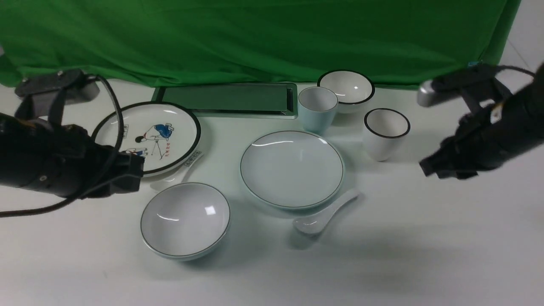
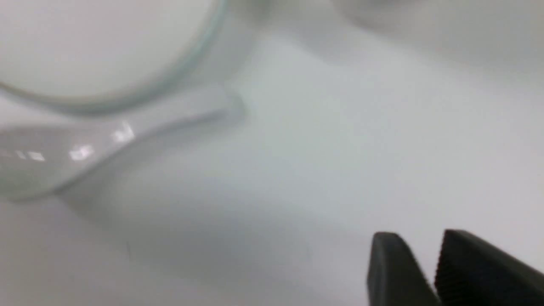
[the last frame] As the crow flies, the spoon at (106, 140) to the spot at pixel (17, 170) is 5.4 centimetres.
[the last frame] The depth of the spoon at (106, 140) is 23.1 centimetres.
